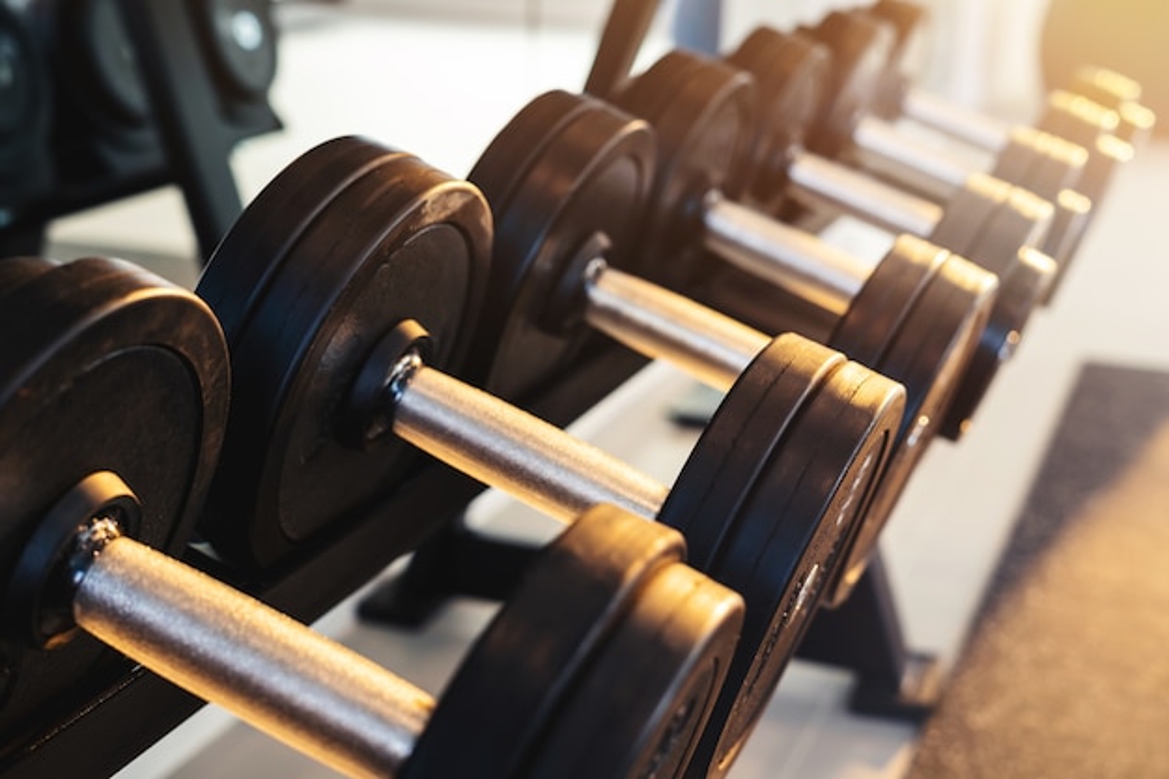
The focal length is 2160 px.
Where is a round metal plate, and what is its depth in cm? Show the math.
Position in the image: (779, 507)
Opposite edges: (712, 772), (820, 346)
Apparent span = √((820 − 712)² + (772 − 346)²) = 439 px
Real span ≈ 19.4 cm
Distance from the camera = focal length × real span / apparent span = 2160 × 19.4 / 439 = 95.5 cm
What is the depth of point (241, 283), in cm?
97.0
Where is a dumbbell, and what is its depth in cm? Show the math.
Position in the image: (592, 234)
Opposite edges: (469, 178), (955, 380)
Apparent span = √((955 − 469)² + (380 − 178)²) = 526 px
Real span ≈ 28.5 cm
Distance from the camera = focal length × real span / apparent span = 2160 × 28.5 / 526 = 117.0 cm
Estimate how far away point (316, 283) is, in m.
0.970
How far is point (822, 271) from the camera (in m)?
1.321
